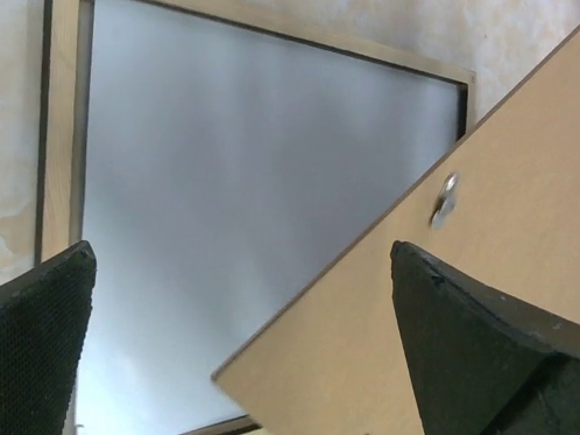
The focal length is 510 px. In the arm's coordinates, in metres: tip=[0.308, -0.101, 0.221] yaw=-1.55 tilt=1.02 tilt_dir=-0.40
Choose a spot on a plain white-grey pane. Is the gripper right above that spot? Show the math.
Plain white-grey pane: pixel (264, 137)
Spot straight below the gripper: (67, 226)
Offset right in the picture ≈ 0.154 m
Offset up in the picture ≈ 0.068 m
Picture right, in the arm's axes = (cos(yaw), sin(yaw)) = (cos(-1.55), sin(-1.55)) = (0.021, -1.000)
Picture up, in the arm's axes = (-sin(yaw), cos(yaw)) = (1.000, 0.021)
Move = offset right × picture right + offset up × picture up = 0.154 × (0.021, -1.000) + 0.068 × (1.000, 0.021) = (0.071, -0.153) m
New position = tip + move = (0.308, -0.101) + (0.071, -0.153) = (0.379, -0.254) m
Length of the move = √(0.071² + (-0.153)²) = 0.169 m
Lined up (within 0.02 m)? 0.169 ≥ 0.02, so no
